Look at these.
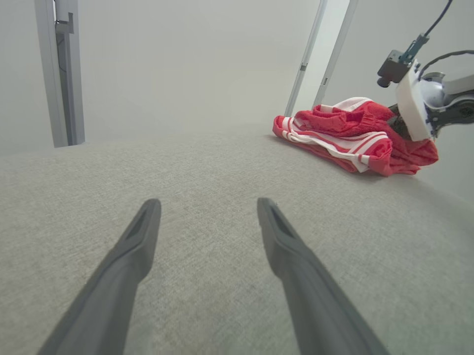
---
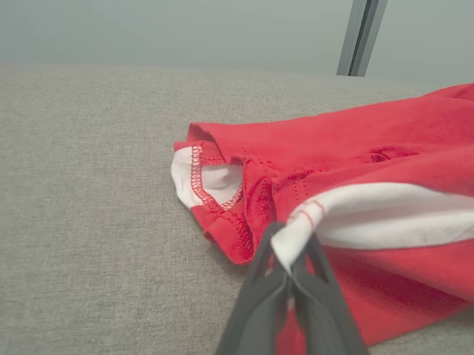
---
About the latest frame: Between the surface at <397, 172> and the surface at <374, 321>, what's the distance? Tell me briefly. ~6.3 cm
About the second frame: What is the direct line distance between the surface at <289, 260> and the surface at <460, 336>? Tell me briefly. Just about 11.4 cm.
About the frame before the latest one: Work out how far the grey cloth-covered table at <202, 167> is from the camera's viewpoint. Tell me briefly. Approximately 24.8 cm.
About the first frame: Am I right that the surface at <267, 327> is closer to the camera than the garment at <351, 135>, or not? Yes
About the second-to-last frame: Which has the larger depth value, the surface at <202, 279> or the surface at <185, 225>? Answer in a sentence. My answer is the surface at <185, 225>.
